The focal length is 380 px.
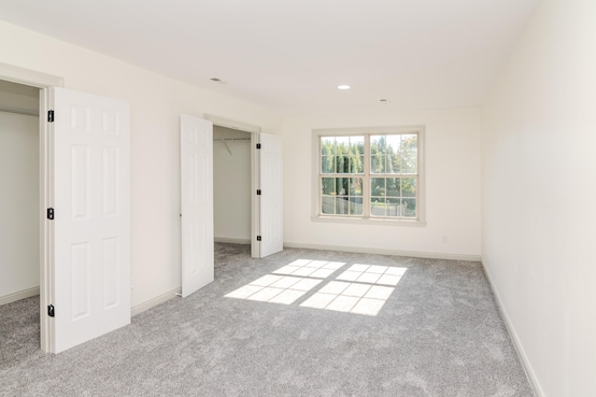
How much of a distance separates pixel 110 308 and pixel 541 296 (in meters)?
3.32

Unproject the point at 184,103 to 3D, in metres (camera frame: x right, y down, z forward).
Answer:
(-1.30, -1.09, 4.44)

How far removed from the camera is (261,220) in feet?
20.5

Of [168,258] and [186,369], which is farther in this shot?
[168,258]

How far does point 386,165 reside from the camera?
6.70 m

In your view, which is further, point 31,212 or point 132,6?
point 31,212

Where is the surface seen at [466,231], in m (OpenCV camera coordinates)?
(2.71, 0.54, 6.04)

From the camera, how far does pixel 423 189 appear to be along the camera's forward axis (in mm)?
6351

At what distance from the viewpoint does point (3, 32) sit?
2768mm

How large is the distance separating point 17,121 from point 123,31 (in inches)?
84.8

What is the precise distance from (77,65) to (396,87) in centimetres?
335

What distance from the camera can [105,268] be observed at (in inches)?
131

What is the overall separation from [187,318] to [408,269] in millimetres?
3235

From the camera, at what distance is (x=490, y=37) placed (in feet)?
9.80

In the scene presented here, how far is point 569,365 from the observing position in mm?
1701

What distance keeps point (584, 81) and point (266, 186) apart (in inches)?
198

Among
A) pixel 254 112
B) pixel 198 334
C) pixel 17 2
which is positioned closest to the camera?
pixel 17 2

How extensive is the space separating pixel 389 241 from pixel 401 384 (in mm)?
4249

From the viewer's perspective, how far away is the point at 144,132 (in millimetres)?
3888

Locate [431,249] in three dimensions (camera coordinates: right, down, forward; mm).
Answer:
(2234, 846, 6246)

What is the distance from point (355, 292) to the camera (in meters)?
4.40

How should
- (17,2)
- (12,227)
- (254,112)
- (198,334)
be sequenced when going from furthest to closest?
1. (254,112)
2. (12,227)
3. (198,334)
4. (17,2)

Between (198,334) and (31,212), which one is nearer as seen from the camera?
(198,334)
